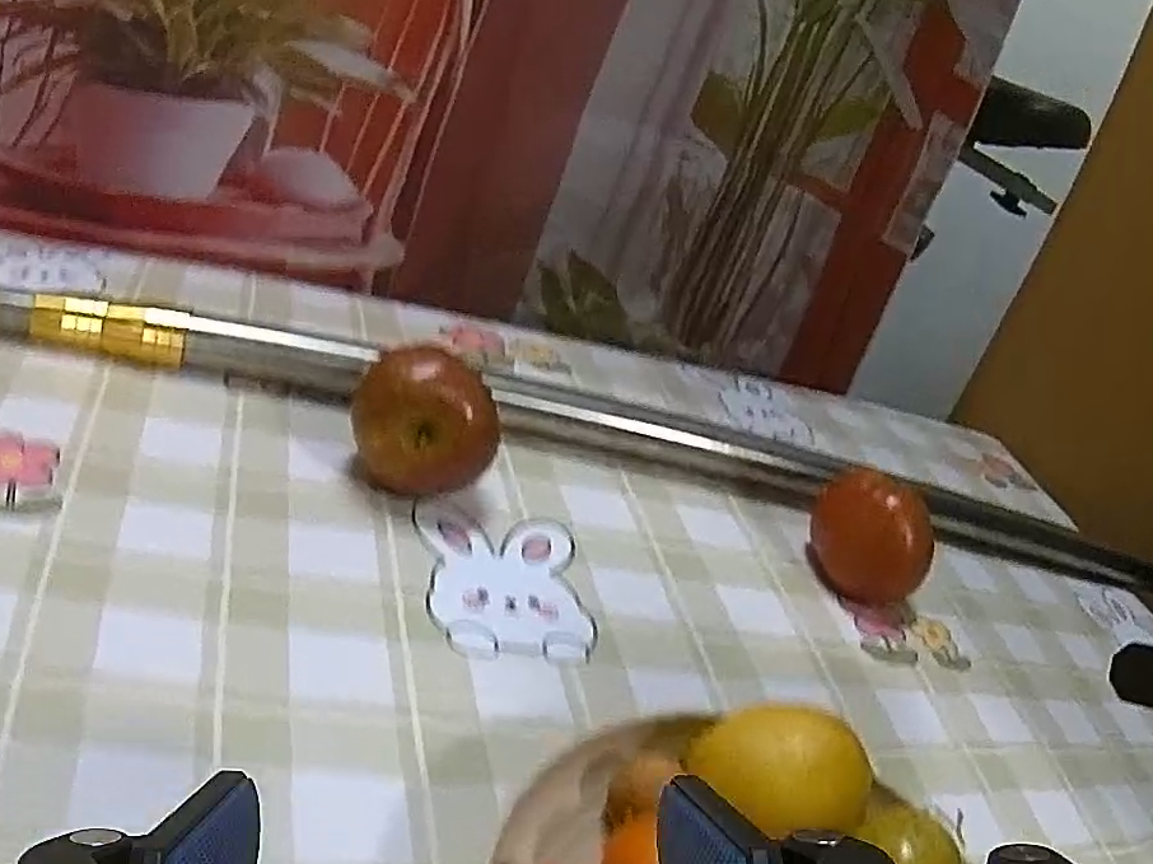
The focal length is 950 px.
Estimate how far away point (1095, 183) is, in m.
0.725
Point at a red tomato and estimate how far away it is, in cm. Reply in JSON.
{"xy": [869, 532], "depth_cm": 45.6}
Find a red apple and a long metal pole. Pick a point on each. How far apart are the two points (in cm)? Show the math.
Red apple: at (428, 418), depth ≈ 40.8 cm
Long metal pole: at (243, 339), depth ≈ 46.8 cm
Offset across the image ≈ 10.9 cm
Depth offset = 46.8 - 40.8 = 6.0 cm
Distance = sqrt(offset across the image^2 + depth offset^2) = sqrt(10.9^2 + 6.0^2) = 12.4 cm
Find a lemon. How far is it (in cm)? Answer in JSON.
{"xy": [784, 767], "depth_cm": 28.7}
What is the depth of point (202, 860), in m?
0.110
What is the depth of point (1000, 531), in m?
0.580
